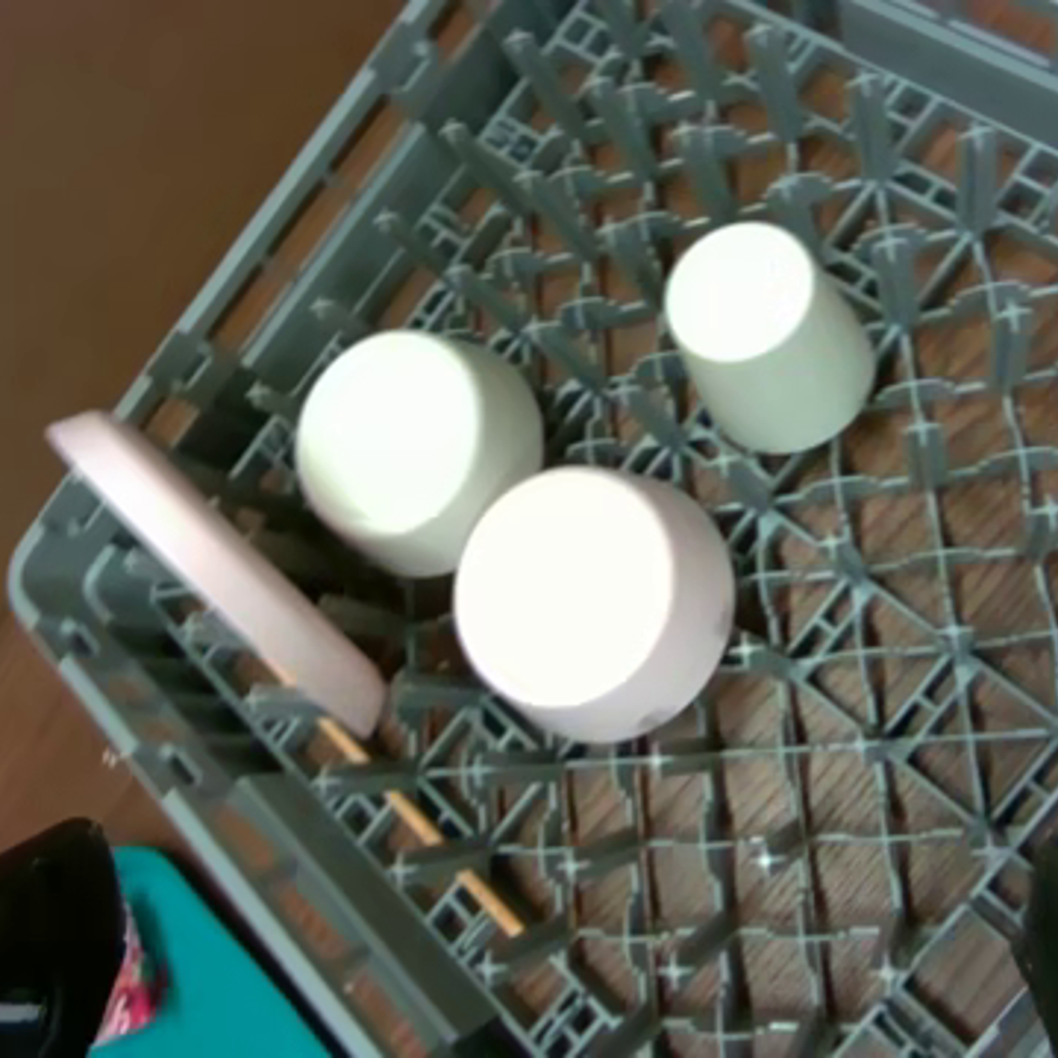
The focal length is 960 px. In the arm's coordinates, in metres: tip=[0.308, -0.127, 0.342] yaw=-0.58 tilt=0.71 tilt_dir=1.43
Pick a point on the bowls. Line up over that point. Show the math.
Bowls: at (592, 598)
Where the gripper would land: (846, 754)
Offset right in the image ≈ -0.086 m
Offset up in the image ≈ 0.061 m
Image right, in the arm's axes = (cos(yaw), sin(yaw)) = (cos(-0.58), sin(-0.58)) = (0.836, -0.548)
Image up, in the arm's axes = (-sin(yaw), cos(yaw)) = (0.548, 0.836)
Move = offset right × image right + offset up × image up = -0.086 × (0.836, -0.548) + 0.061 × (0.548, 0.836) = (-0.038, 0.098) m
New position = tip + move = (0.308, -0.127) + (-0.038, 0.098) = (0.270, -0.029) m
Length of the move = √((-0.038)² + 0.098²) = 0.105 m
Lined up to begin with (within 0.02 m)? 0.105 ≥ 0.02, so no
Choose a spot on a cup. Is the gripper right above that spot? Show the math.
Cup: at (771, 333)
Where the gripper would land: (846, 754)
Offset right in the image ≈ -0.012 m
Offset up in the image ≈ 0.153 m
Image right, in the arm's axes = (cos(yaw), sin(yaw)) = (cos(-0.58), sin(-0.58)) = (0.836, -0.548)
Image up, in the arm's axes = (-sin(yaw), cos(yaw)) = (0.548, 0.836)
Move = offset right × image right + offset up × image up = -0.012 × (0.836, -0.548) + 0.153 × (0.548, 0.836) = (0.074, 0.134) m
New position = tip + move = (0.308, -0.127) + (0.074, 0.134) = (0.382, 0.007) m
Length of the move = √(0.074² + 0.134²) = 0.153 m
Lined up (within 0.02 m)? 0.153 ≥ 0.02, so no
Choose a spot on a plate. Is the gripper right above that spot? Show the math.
Plate: at (213, 574)
Where the gripper would land: (846, 754)
Offset right in the image ≈ -0.192 m
Offset up in the image ≈ 0.062 m
Image right, in the arm's axes = (cos(yaw), sin(yaw)) = (cos(-0.58), sin(-0.58)) = (0.836, -0.548)
Image up, in the arm's axes = (-sin(yaw), cos(yaw)) = (0.548, 0.836)
Move = offset right × image right + offset up × image up = -0.192 × (0.836, -0.548) + 0.062 × (0.548, 0.836) = (-0.127, 0.157) m
New position = tip + move = (0.308, -0.127) + (-0.127, 0.157) = (0.181, 0.030) m
Length of the move = √((-0.127)² + 0.157²) = 0.202 m
Lined up (within 0.02 m)? 0.202 ≥ 0.02, so no
